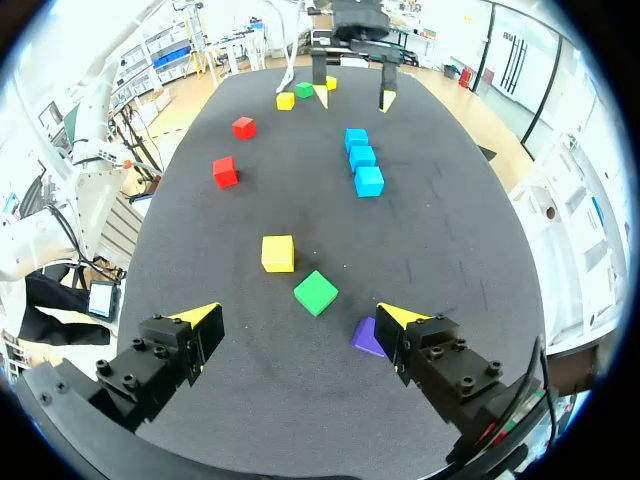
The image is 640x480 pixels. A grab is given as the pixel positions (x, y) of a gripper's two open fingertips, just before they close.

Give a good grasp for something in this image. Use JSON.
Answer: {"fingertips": [[211, 180], [244, 171]]}

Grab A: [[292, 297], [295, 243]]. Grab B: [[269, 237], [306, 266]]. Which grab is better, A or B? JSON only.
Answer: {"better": "B", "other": "blocked"}

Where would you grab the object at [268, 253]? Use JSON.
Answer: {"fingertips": [[257, 258], [304, 257]]}

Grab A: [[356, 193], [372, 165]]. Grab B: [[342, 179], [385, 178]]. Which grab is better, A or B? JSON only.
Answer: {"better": "B", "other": "blocked"}

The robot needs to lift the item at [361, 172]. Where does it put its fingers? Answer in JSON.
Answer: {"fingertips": [[344, 182], [388, 186]]}

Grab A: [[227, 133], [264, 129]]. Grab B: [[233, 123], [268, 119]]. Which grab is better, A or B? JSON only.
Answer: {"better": "A", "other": "misses"}

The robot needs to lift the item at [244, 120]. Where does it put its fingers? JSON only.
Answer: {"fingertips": [[231, 143], [258, 122]]}

